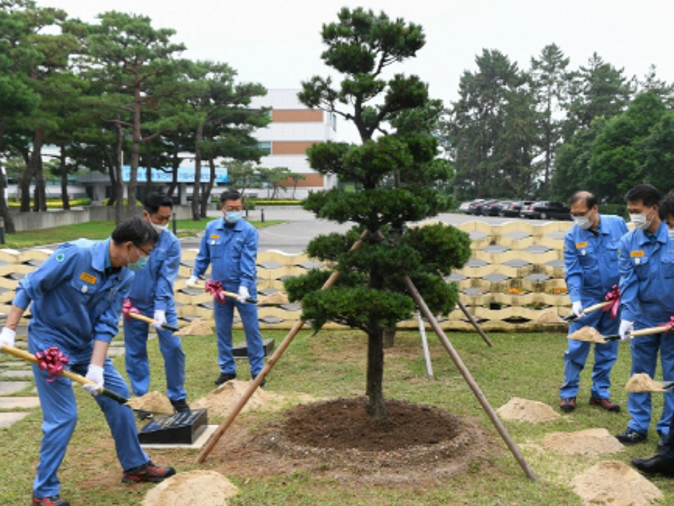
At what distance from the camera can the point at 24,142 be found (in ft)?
105

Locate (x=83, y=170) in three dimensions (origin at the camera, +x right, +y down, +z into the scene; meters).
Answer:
(-20.89, -6.86, 58.45)

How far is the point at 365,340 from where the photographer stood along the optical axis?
339 inches

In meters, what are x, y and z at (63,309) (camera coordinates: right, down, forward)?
(-1.51, 0.31, 3.92)

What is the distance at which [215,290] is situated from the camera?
6642 millimetres

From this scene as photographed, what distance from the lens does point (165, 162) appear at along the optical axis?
41386 millimetres

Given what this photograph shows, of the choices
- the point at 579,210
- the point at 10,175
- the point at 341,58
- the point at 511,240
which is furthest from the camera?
the point at 10,175

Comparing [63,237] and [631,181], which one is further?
[631,181]

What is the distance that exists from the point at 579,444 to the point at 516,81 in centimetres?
5993

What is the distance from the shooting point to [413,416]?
16.7ft

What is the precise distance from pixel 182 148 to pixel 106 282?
36.8 m

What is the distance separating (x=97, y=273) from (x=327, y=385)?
318 centimetres

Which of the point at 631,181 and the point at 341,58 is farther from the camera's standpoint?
the point at 631,181

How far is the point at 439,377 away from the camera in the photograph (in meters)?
6.83

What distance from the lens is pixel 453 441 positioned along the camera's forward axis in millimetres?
4561

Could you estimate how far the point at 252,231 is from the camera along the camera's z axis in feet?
22.7

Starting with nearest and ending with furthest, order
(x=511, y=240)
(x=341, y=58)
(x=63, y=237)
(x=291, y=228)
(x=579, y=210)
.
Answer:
1. (x=341, y=58)
2. (x=579, y=210)
3. (x=511, y=240)
4. (x=63, y=237)
5. (x=291, y=228)

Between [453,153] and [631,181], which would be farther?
[453,153]

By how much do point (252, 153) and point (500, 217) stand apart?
1822 cm

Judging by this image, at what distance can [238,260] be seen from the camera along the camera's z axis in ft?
22.1

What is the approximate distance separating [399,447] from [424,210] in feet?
5.20

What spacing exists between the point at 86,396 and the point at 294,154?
6053 centimetres

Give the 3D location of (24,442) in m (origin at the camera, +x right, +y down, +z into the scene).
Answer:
(-2.21, 1.35, 5.08)
